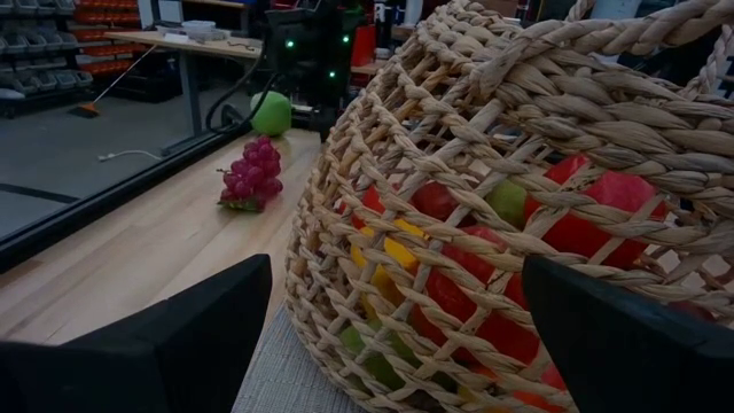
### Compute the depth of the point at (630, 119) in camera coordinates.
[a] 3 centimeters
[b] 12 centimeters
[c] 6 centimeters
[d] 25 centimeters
[b]

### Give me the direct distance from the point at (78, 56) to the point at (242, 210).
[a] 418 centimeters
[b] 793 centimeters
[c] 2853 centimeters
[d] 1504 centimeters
[a]

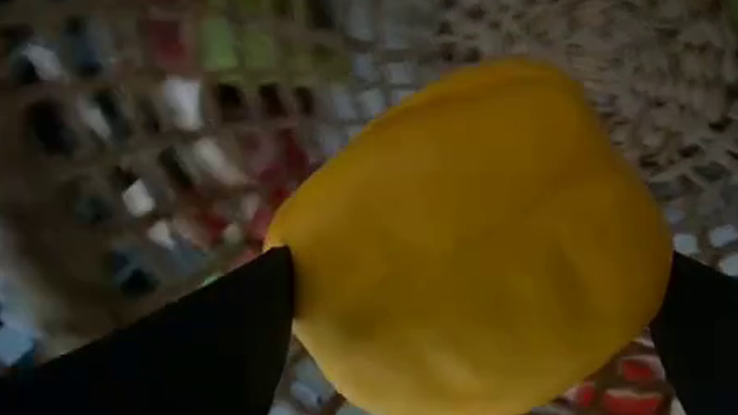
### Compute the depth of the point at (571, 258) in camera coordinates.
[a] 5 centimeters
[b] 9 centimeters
[b]

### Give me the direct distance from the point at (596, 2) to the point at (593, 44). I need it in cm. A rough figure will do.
2 centimeters

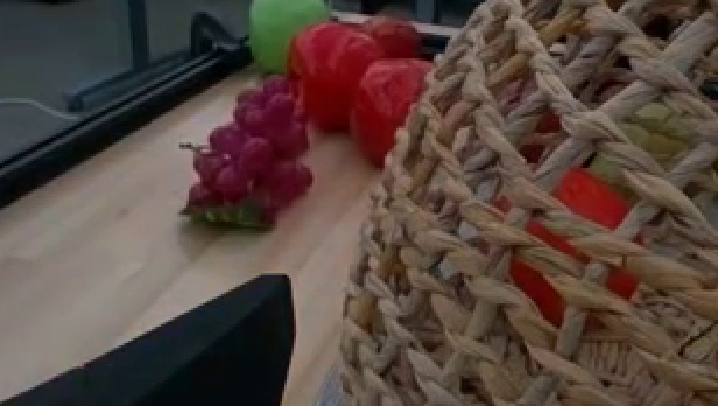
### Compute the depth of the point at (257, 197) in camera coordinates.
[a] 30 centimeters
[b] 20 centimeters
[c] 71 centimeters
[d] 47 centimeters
[d]

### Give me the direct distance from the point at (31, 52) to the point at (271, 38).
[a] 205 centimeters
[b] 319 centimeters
[b]

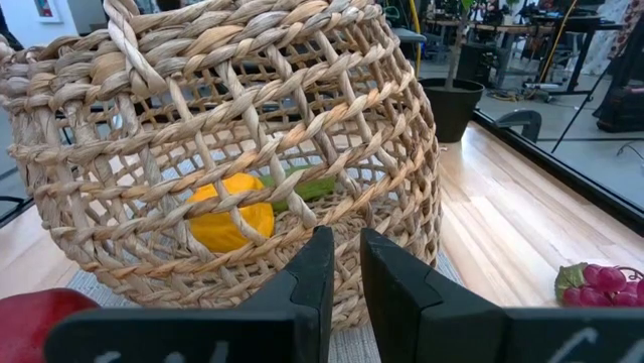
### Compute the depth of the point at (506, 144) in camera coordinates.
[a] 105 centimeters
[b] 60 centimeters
[b]

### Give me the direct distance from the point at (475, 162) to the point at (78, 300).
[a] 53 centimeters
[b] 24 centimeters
[a]

